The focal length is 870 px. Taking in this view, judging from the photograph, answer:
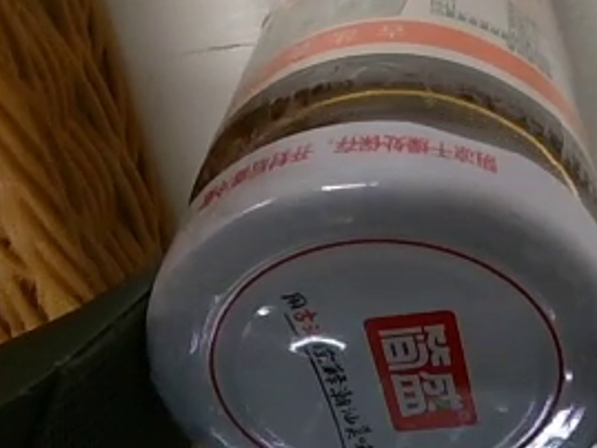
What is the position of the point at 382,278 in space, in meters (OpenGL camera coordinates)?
(0.009, -0.006, -0.096)

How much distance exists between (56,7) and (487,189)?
119 mm

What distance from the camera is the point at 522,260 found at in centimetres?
9.3

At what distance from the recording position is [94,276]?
17.5 cm

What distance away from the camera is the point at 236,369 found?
10.8 centimetres

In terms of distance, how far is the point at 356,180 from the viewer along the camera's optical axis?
0.092 meters

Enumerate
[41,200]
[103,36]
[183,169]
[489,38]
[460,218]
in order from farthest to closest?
[183,169] > [103,36] > [41,200] > [489,38] > [460,218]

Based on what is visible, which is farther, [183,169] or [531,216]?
[183,169]

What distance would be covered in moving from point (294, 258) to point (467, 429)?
32mm

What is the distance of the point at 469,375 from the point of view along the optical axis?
0.336ft

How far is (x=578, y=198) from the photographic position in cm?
10.3

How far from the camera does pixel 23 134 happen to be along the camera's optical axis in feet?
0.508

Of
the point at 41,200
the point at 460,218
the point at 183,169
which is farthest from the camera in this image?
the point at 183,169

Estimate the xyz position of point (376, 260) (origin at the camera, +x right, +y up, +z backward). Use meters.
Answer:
(0.009, -0.004, -0.095)

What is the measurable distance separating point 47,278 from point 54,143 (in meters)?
0.024

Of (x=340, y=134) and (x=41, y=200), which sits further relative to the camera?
(x=41, y=200)

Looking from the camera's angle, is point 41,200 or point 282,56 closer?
point 282,56

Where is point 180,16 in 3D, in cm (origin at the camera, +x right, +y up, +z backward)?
(-2.6, 4.7, -20.1)

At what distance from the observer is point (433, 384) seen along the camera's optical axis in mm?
104

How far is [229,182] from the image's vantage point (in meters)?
0.103

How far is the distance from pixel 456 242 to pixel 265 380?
30 millimetres

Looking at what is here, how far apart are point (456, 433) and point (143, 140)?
12.8cm

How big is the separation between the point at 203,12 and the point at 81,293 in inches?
2.73
